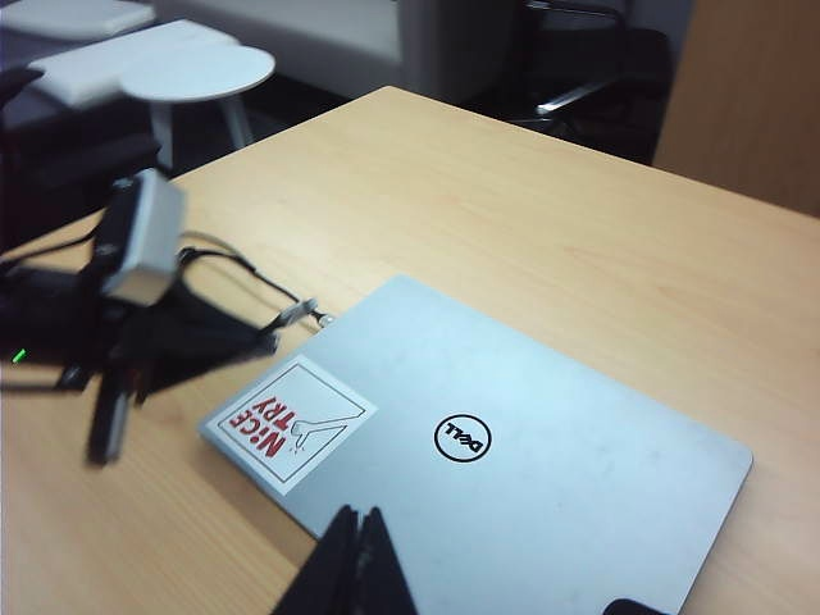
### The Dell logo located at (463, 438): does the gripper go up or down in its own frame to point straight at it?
down

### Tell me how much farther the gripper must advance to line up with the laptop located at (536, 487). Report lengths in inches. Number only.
7.9

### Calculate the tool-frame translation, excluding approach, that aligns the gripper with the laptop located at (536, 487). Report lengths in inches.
right 3.2 and down 8.6

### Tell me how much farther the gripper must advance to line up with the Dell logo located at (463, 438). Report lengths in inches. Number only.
9.4

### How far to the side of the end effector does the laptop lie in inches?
right 3.2

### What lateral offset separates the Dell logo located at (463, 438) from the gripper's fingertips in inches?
right 1.4

